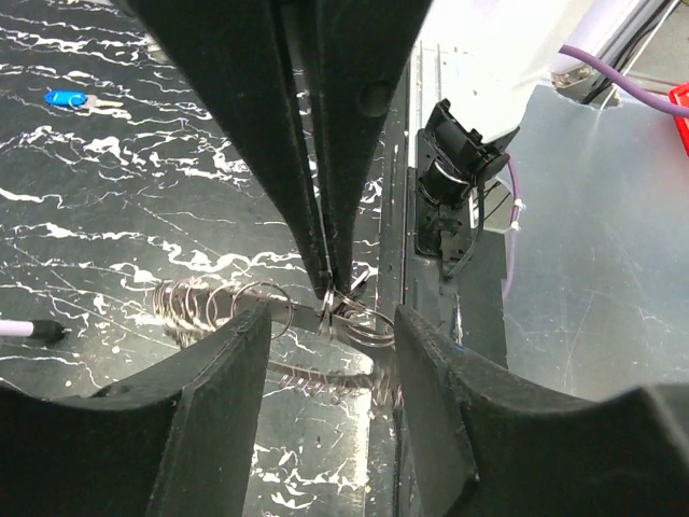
(1) how far away is the blue key at (x=67, y=99) from the camera in this shot
Use cm. Roughly is fine. Spell it out.
Solution: Fifty-four centimetres.
(2) In terms of depth, which comes first from the camera: the spot at (x=547, y=374) or the spot at (x=195, y=122)?
Solution: The spot at (x=547, y=374).
(3) Is the spot at (x=673, y=148) nearer than 30 centimetres to the camera or not?
Solution: No.
(4) Am I right that the spot at (x=307, y=23) is closer to the camera than the spot at (x=381, y=180), or not?
Solution: Yes.
(5) Can you tell how far the spot at (x=95, y=123) is from the camera (cm)? Roughly is fine. Spell it out.
Solution: Fifty-three centimetres.
